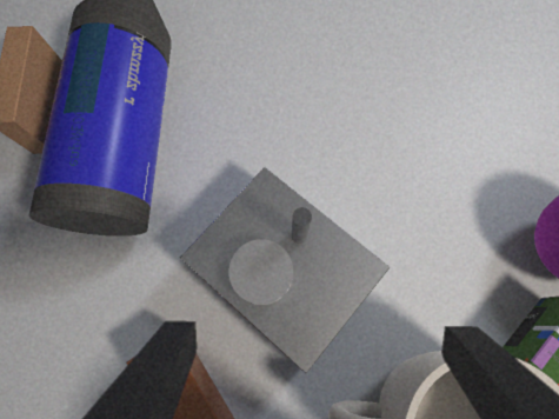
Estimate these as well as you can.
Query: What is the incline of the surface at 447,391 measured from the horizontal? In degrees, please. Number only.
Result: 0
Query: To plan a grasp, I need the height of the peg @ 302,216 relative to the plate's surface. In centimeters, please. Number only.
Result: 4
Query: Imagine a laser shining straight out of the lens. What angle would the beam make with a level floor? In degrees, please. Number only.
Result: 74
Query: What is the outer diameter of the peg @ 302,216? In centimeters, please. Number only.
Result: 1
